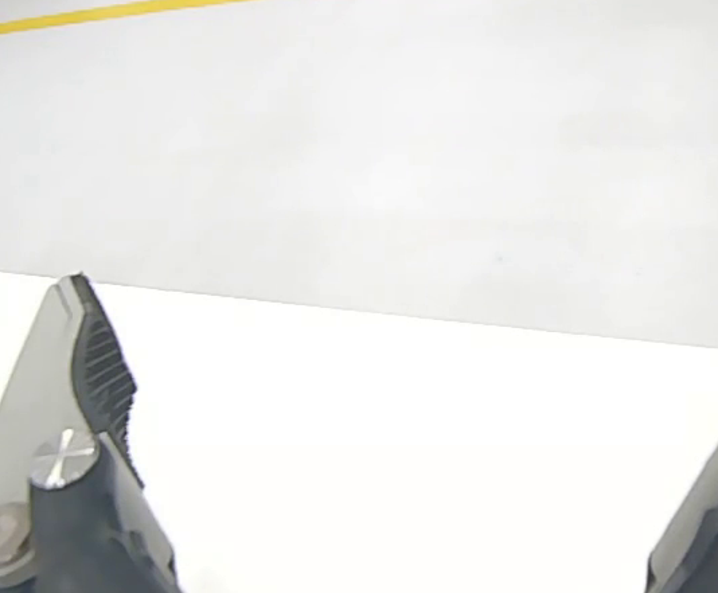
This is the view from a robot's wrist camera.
<question>What's the distance to the spot at column 206, row 54 from the camera position, in centimetres?</question>
<answer>The distance from the camera to the spot at column 206, row 54 is 194 centimeters.</answer>
<question>How far off is the spot at column 640, row 324 from whoever took this picture, in centimetres?</question>
<answer>The z-distance from the camera to the spot at column 640, row 324 is 97 centimeters.</answer>
<question>The spot at column 410, row 249 or the spot at column 131, row 121: which one is nearer the camera?</question>
<answer>Between the spot at column 410, row 249 and the spot at column 131, row 121, the one closer to the camera is the spot at column 410, row 249.</answer>
<question>Distance from the spot at column 57, row 19 to the spot at column 660, row 246, in centimetres?</question>
<answer>The distance of the spot at column 660, row 246 from the spot at column 57, row 19 is about 242 centimeters.</answer>
<question>please estimate depth for the spot at column 394, row 322
[centimetres]</question>
<answer>Looking through the camera, the spot at column 394, row 322 is about 41 centimeters away.</answer>
<question>Q: distance between the spot at column 640, row 324 and the spot at column 394, row 322, in centimetres?</question>
<answer>Going straight from the spot at column 640, row 324 to the spot at column 394, row 322 covers 70 centimeters.</answer>
<question>Say the depth of the spot at column 57, row 19. [centimetres]</question>
<answer>In this image, the depth of the spot at column 57, row 19 is roughly 249 centimeters.</answer>
<question>How far back from the lens is the spot at column 660, row 246, in centimetres?</question>
<answer>In camera coordinates, the spot at column 660, row 246 has a depth of 103 centimeters.</answer>
